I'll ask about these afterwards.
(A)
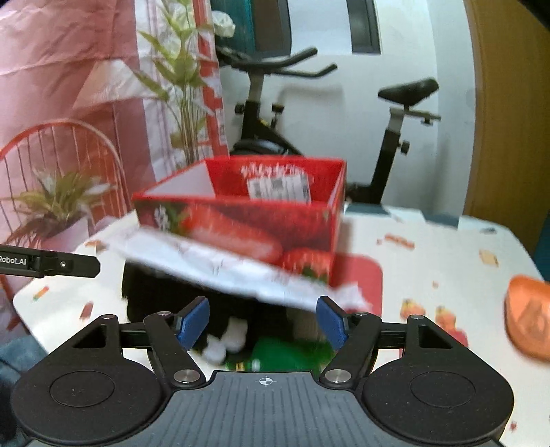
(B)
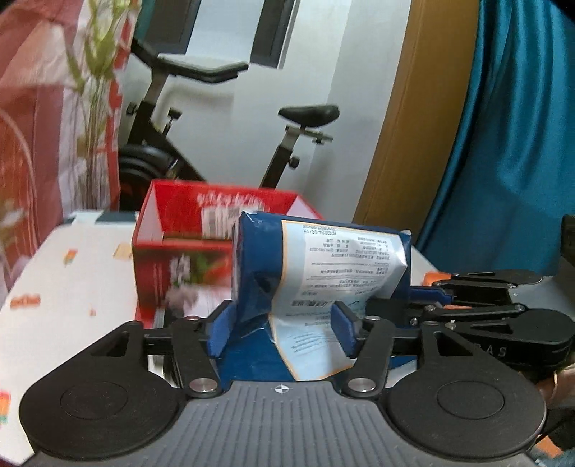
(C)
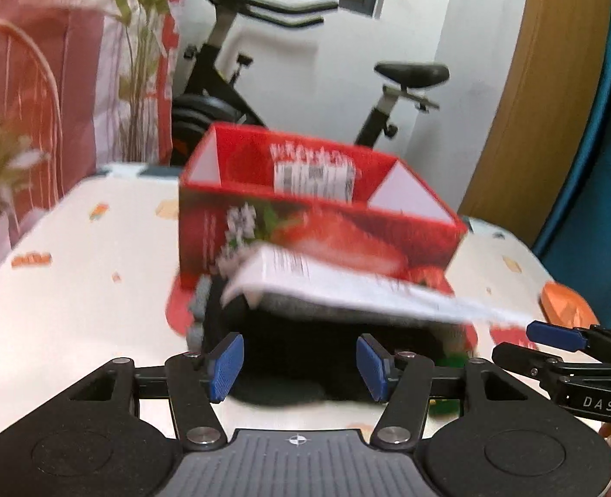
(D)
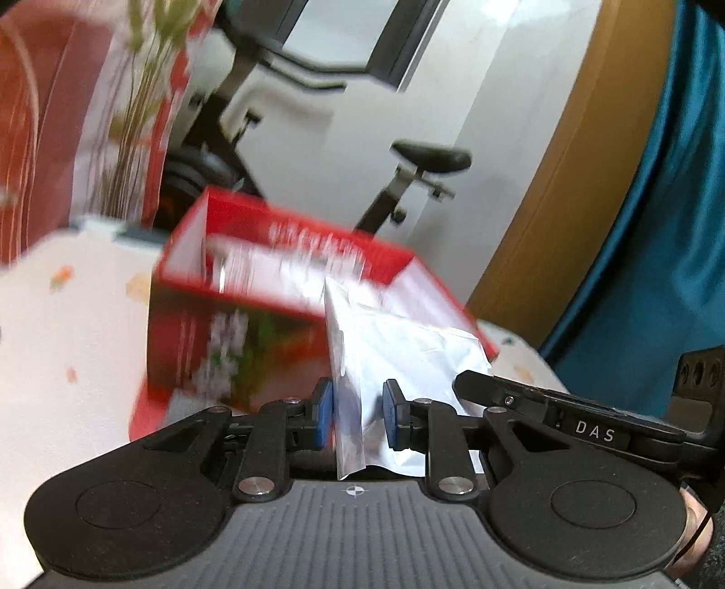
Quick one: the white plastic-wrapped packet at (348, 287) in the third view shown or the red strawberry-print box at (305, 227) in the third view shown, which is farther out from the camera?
Of the red strawberry-print box at (305, 227) in the third view shown and the white plastic-wrapped packet at (348, 287) in the third view shown, the camera is farther from the red strawberry-print box.

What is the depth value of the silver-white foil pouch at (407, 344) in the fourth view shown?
The estimated depth of the silver-white foil pouch at (407, 344) in the fourth view shown from the camera is 177 mm.

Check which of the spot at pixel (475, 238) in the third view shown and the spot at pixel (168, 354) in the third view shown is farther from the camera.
Of the two, the spot at pixel (475, 238) in the third view shown and the spot at pixel (168, 354) in the third view shown, the farther is the spot at pixel (475, 238) in the third view shown.

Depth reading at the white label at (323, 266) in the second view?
Seen from the camera, the white label at (323, 266) in the second view lies at a depth of 134 mm.

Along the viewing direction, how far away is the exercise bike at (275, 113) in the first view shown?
Along the camera's viewing axis, the exercise bike at (275, 113) in the first view shown is 951 mm out.

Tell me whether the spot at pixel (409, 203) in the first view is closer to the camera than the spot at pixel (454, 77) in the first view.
Nope.

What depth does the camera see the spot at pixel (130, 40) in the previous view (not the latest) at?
From the lens, the spot at pixel (130, 40) in the previous view (not the latest) is about 474 mm away.

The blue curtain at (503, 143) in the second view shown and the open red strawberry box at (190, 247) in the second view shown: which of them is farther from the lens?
Comparing how far the blue curtain at (503, 143) in the second view shown and the open red strawberry box at (190, 247) in the second view shown are from the camera, the farther is the blue curtain.

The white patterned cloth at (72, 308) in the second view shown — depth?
In camera coordinates, the white patterned cloth at (72, 308) in the second view shown has a depth of 292 mm.

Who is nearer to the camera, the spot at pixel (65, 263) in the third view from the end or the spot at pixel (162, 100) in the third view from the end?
Of the spot at pixel (65, 263) in the third view from the end and the spot at pixel (162, 100) in the third view from the end, the one in front from the camera's view is the spot at pixel (65, 263) in the third view from the end.

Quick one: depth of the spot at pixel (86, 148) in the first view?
Seen from the camera, the spot at pixel (86, 148) in the first view lies at a depth of 466 mm.

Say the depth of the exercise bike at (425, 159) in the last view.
In camera coordinates, the exercise bike at (425, 159) in the last view has a depth of 878 mm.

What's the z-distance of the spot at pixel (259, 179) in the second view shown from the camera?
From where the picture was taken, the spot at pixel (259, 179) in the second view shown is about 1332 mm away.

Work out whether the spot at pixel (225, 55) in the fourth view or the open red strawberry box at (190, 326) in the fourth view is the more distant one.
As for the spot at pixel (225, 55) in the fourth view and the open red strawberry box at (190, 326) in the fourth view, the farther away is the spot at pixel (225, 55) in the fourth view.

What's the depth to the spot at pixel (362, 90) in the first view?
The spot at pixel (362, 90) in the first view sits 973 mm from the camera.

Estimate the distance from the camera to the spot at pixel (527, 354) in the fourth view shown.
The distance between the lens and the spot at pixel (527, 354) in the fourth view shown is 683 mm.

